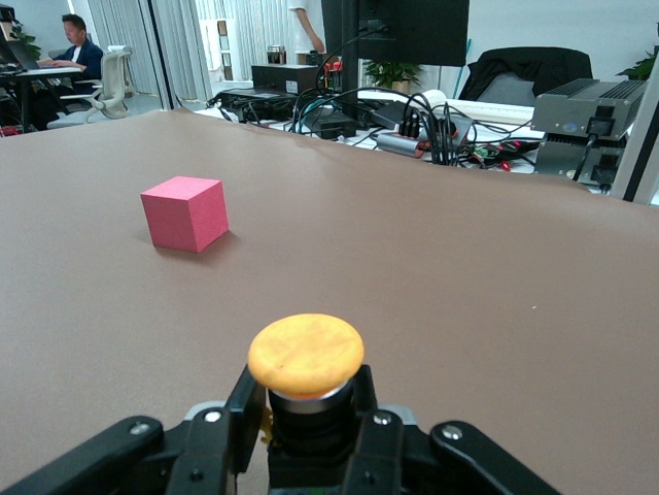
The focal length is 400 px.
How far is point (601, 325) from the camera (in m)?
0.30
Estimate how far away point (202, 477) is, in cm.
8.5
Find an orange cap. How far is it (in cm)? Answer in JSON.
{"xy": [306, 357], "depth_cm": 12.6}
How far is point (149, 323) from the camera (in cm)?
31.3
